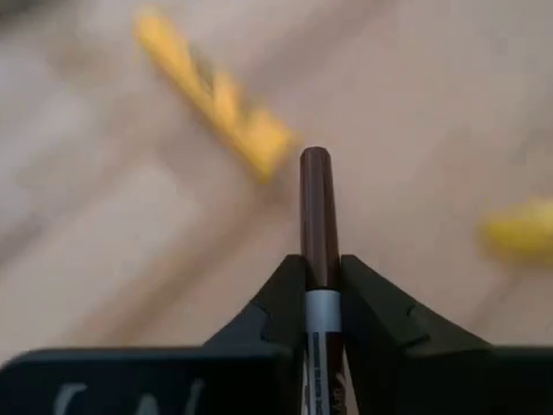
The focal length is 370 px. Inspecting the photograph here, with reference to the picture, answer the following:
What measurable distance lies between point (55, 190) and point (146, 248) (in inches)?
2.16

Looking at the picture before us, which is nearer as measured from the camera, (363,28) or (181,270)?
(181,270)

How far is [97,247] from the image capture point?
0.144 meters

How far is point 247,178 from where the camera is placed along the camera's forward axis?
148 mm

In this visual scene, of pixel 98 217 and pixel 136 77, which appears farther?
pixel 136 77

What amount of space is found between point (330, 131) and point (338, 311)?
0.082 m

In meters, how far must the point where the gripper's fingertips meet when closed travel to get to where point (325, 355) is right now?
0.027

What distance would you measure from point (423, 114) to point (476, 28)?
0.058 metres

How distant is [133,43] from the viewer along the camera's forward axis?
0.203 meters

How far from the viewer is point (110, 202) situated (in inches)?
6.04

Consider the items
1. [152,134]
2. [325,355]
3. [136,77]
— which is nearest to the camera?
[325,355]

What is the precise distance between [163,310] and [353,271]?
0.230 ft

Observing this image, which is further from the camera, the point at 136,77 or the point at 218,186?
the point at 136,77

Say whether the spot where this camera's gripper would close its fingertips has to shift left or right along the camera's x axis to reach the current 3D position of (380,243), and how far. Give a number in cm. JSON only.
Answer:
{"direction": "right", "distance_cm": 2.1}

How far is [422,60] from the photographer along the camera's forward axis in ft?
0.534

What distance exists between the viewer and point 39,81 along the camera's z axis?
200mm

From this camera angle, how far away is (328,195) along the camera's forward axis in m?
0.112

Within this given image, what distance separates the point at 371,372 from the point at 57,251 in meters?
0.127

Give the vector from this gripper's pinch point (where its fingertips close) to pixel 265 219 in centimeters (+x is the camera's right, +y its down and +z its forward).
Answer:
(-1.8, -1.6, 2.9)

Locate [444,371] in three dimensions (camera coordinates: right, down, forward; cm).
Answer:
(2.1, 2.1, 4.6)

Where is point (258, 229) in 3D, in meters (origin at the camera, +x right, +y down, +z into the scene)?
(-0.006, 0.008, 0.136)

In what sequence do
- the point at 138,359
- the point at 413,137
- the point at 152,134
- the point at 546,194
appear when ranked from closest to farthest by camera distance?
the point at 138,359, the point at 546,194, the point at 413,137, the point at 152,134

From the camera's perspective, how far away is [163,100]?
0.177 metres

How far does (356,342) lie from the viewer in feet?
0.274

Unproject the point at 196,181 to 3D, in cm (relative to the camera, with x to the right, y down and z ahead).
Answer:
(-3.2, -1.0, 15.1)

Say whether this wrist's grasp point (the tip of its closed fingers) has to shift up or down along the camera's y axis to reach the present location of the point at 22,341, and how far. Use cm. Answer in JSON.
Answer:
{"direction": "down", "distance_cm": 2.6}

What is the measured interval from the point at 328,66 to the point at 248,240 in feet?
0.298
